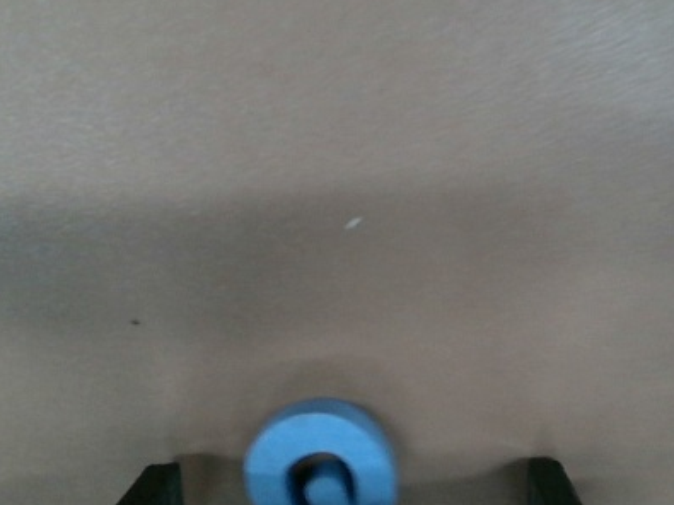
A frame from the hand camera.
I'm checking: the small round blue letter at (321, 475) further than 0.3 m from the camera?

nope

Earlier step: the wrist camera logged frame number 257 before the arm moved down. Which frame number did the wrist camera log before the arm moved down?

The wrist camera logged frame number 257.

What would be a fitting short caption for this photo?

Blue ring-shaped object between gripper fingers

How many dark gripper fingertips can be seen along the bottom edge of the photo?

Two fingertips

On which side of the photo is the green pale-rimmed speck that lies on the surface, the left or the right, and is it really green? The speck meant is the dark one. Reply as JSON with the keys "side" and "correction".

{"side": "left", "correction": "The speck is not green with a pale rim; it is simply dark."}

